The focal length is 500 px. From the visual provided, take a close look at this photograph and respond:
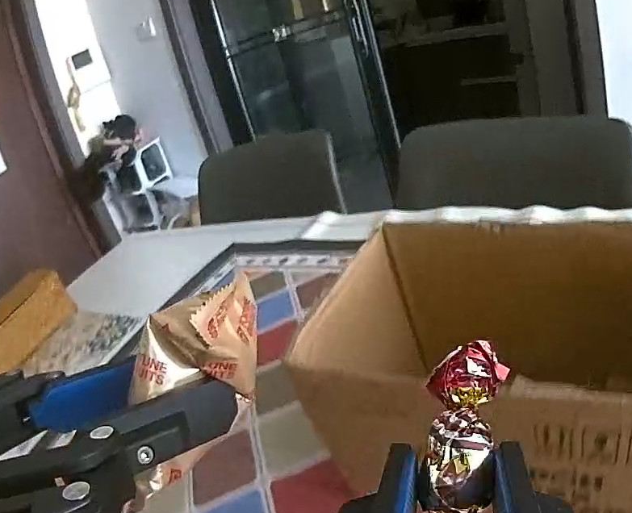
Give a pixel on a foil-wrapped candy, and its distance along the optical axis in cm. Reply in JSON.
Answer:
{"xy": [459, 462], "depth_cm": 9.9}

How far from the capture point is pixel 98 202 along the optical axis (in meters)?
2.253

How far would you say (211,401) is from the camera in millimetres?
144

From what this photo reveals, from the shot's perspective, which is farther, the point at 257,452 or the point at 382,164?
the point at 382,164

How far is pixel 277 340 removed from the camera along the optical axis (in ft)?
1.841

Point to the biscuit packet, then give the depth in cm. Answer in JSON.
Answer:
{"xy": [205, 341], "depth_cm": 14.5}

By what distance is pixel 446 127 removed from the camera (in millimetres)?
719

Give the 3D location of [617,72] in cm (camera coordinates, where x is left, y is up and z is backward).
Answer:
(-73.9, 51.1, -106.0)

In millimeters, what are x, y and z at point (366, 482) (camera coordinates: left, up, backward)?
(-27, -145, -296)

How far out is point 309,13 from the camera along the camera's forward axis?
1.630 metres

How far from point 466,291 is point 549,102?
1.348 metres

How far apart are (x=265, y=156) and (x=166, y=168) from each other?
1.386 meters

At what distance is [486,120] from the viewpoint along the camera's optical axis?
0.685m

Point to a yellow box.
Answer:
(15, 321)

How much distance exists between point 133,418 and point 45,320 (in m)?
0.890

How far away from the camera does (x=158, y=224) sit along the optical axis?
2.200m

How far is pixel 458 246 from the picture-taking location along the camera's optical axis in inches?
13.03

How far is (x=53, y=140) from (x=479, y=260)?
2372mm

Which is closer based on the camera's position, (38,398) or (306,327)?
(38,398)
